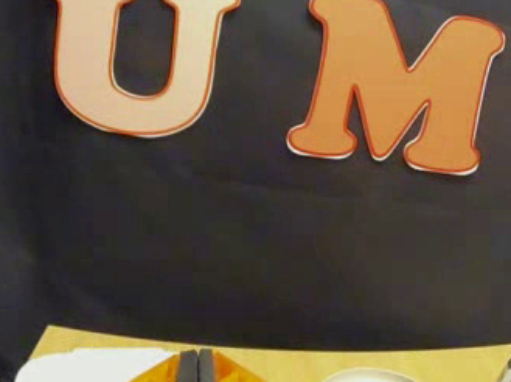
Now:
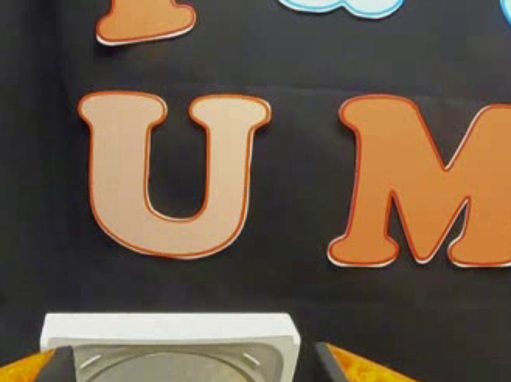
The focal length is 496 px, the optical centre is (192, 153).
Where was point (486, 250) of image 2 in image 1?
[442, 156]
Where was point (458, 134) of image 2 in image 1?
[425, 38]
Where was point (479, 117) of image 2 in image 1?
[446, 25]
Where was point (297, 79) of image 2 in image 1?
out of view
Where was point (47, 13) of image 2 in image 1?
out of view
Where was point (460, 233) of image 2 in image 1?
[417, 135]
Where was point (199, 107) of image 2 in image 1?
out of view
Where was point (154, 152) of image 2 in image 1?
[122, 30]
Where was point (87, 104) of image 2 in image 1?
out of view
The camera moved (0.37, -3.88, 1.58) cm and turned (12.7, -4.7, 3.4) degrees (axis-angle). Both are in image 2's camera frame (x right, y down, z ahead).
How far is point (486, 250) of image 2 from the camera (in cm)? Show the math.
In image 1: (442, 156)
Lens distortion: too large to triangulate
Estimated depth ≈ 74.3 cm
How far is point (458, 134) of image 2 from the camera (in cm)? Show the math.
In image 1: (425, 38)
Lens distortion: too large to triangulate
Estimated depth ≈ 75.5 cm
